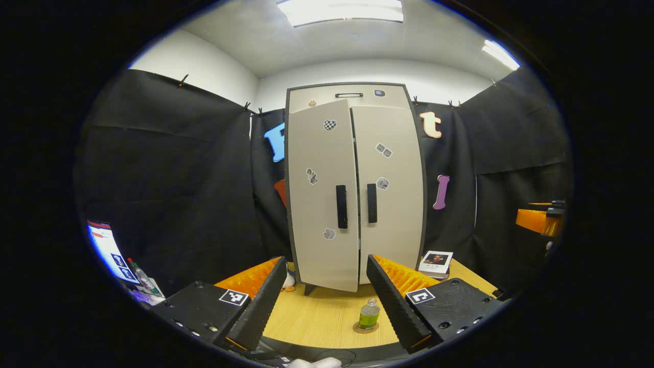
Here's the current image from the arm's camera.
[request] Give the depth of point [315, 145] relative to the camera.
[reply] Around 22.4 inches.
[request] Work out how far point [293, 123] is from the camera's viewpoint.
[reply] The camera is 23.9 inches from point [293, 123].
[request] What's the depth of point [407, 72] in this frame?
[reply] Estimated at 56.6 inches.
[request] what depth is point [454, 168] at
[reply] Around 40.4 inches.
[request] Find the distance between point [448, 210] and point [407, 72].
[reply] About 76.8 inches, straight-line.
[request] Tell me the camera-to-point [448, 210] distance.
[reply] Close to 40.7 inches.
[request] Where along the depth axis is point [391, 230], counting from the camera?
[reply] 20.9 inches or so.
